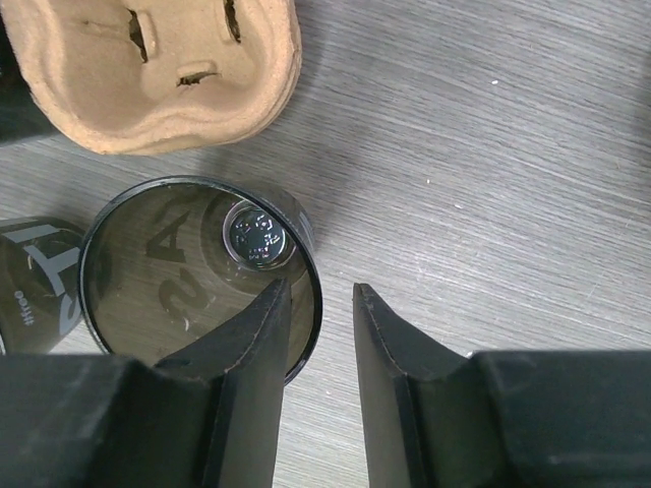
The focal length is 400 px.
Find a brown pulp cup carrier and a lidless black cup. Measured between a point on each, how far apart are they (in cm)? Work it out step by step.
Brown pulp cup carrier: pixel (134, 76), depth ≈ 18.3 cm
Lidless black cup: pixel (181, 251), depth ≈ 19.1 cm
Offset across the image ≈ 8.4 cm
Depth offset = 19.1 − 18.3 = 0.8 cm
Straight-line distance = √(offset across the image² + depth offset²) = √(8.4² + 0.8²) = 8.4 cm
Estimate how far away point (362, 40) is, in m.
0.20
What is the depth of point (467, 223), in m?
0.22
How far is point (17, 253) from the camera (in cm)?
17.5
